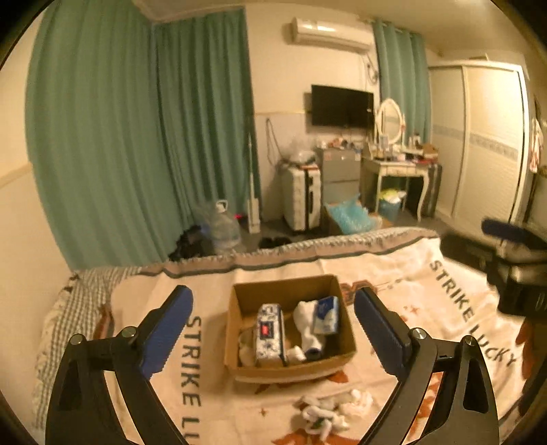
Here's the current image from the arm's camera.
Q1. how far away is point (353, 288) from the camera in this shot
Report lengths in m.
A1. Approximately 0.518 m.

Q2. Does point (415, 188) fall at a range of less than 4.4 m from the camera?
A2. Yes

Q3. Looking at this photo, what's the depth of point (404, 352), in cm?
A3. That's 5.9 cm.

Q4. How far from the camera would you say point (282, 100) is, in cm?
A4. Somewhere near 179.2 cm.

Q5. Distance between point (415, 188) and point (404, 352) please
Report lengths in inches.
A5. I'd say 106.1 in.

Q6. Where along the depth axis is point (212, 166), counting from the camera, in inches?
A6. It's about 80.8 in away.

